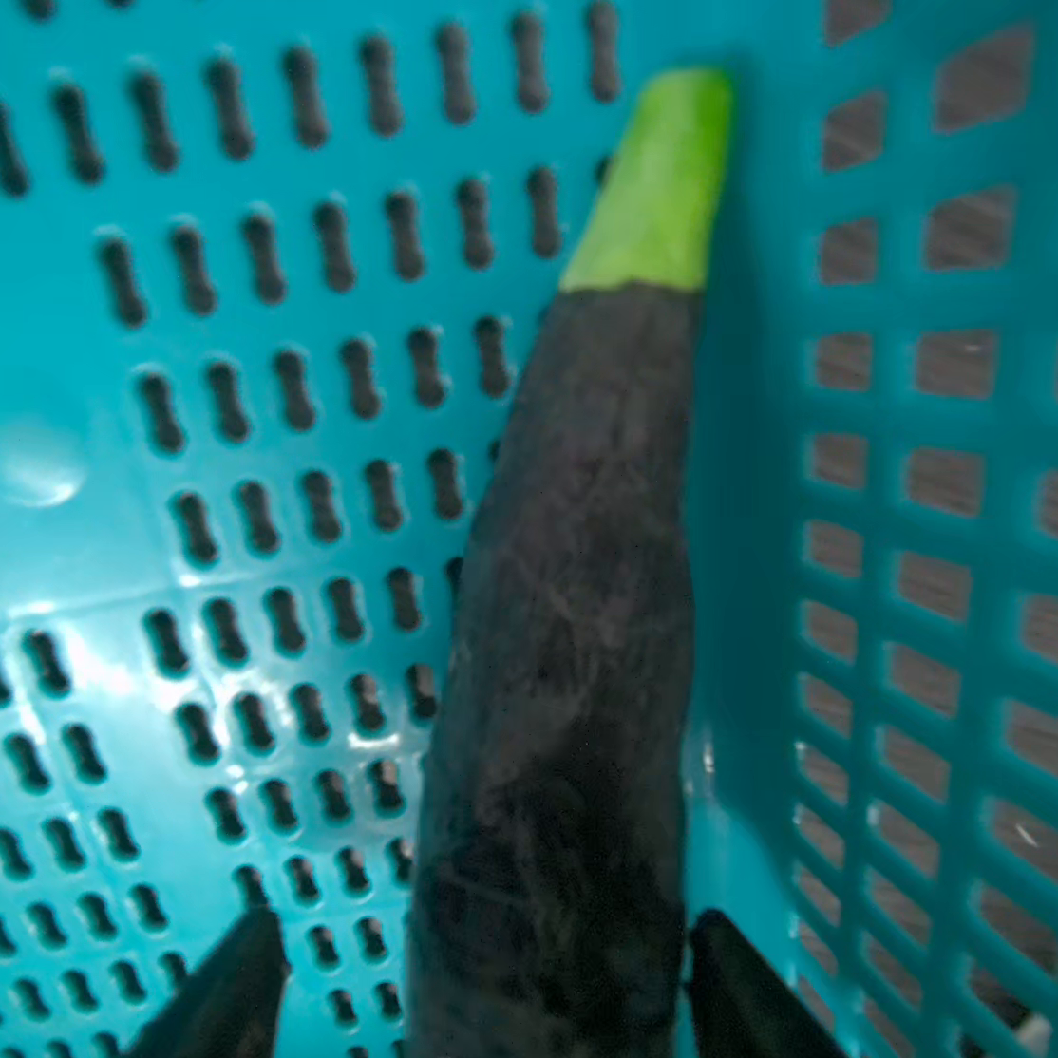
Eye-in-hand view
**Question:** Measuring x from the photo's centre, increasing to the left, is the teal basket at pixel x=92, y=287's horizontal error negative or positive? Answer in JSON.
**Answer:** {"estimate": "positive"}

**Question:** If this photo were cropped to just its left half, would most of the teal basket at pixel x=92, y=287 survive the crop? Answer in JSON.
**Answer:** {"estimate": "yes"}

